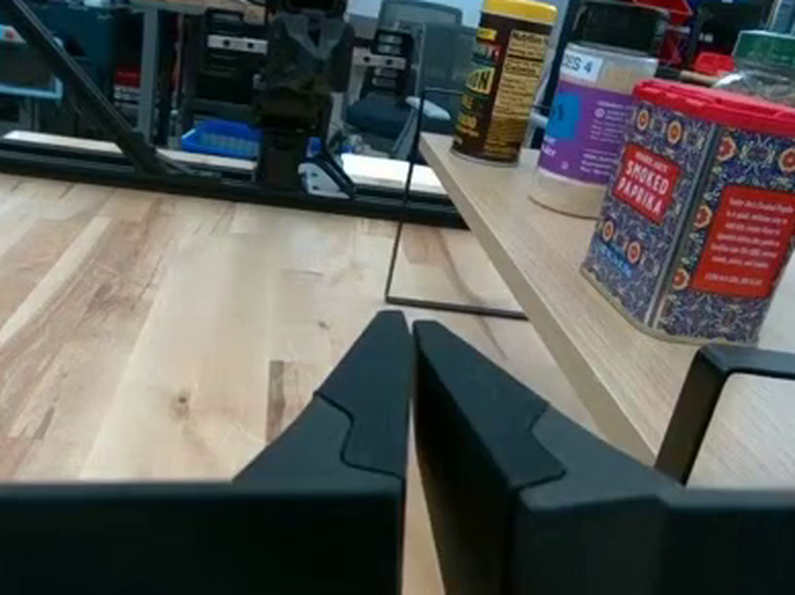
how far do I still have to push forward to be even with the yellow lid
Answer:
34.6 centimeters
Relative to my fingertips, how far to the side is the yellow lid?
Answer:
Right: 9.8 centimeters
image from the wrist: is it up or down to get on the yellow lid
Answer:
Up
